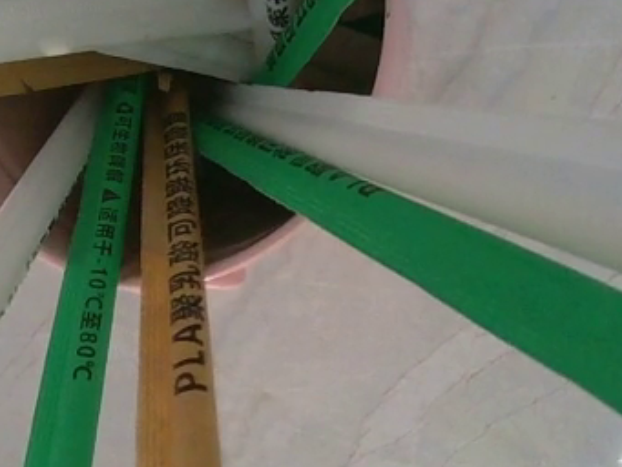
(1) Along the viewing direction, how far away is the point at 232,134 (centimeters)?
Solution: 14.5 centimeters
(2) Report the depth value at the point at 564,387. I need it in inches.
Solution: 9.6 inches
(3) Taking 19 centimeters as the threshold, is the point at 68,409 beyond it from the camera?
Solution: no
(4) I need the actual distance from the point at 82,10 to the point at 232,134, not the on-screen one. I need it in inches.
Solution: 1.5 inches
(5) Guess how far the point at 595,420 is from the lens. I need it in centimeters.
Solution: 24.4 centimeters
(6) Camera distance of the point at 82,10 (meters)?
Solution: 0.132 meters
